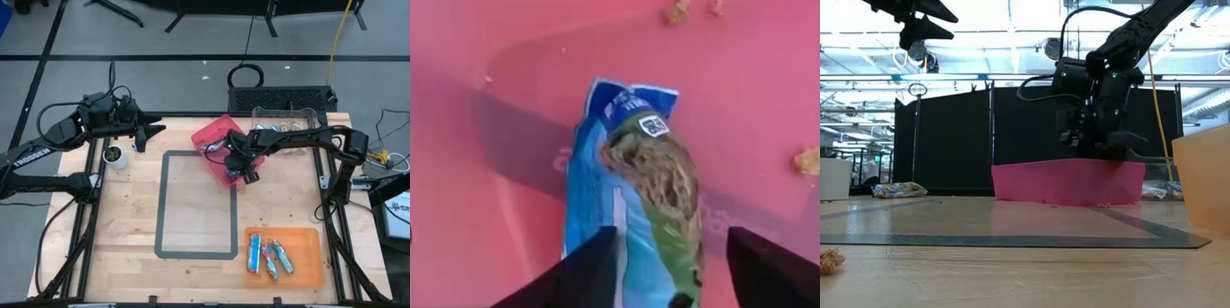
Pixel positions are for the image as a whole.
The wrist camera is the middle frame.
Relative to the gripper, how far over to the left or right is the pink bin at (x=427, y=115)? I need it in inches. 3.2 left
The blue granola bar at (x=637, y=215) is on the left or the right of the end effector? left
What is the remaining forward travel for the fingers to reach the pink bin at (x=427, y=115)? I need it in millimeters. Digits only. 19
